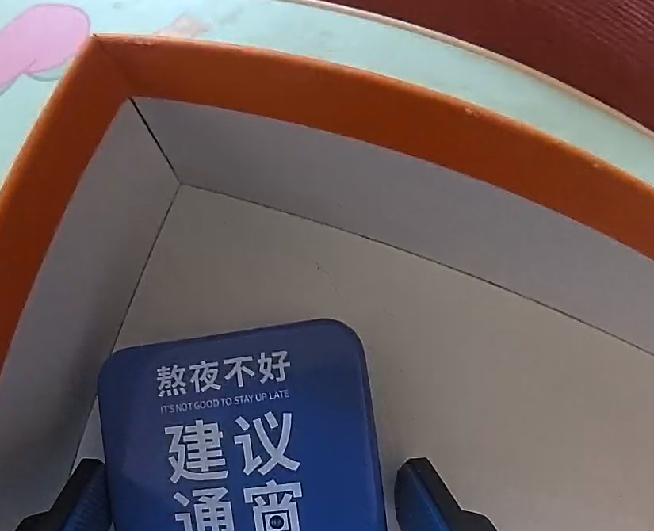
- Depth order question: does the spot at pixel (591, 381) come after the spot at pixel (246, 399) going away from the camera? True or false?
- True
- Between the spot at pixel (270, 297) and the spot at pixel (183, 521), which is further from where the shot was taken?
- The spot at pixel (270, 297)
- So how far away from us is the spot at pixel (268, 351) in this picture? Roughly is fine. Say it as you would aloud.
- One hundred seventeen millimetres
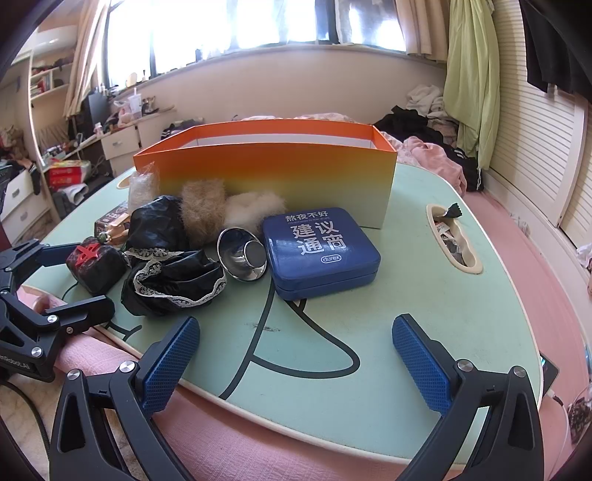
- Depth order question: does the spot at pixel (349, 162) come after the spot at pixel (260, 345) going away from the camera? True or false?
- True
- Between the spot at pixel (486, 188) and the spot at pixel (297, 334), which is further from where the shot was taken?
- The spot at pixel (486, 188)
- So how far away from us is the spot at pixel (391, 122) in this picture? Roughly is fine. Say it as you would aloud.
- Nine hundred sixty-two millimetres
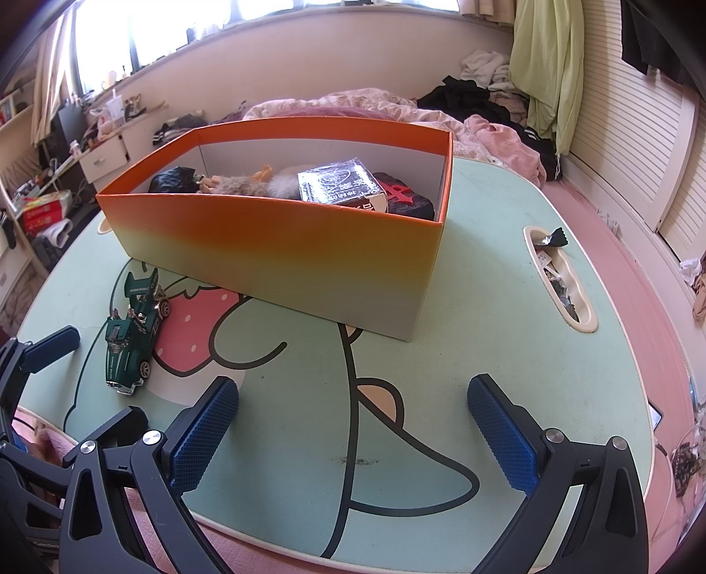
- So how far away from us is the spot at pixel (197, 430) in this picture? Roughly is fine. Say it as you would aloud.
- Seventy millimetres
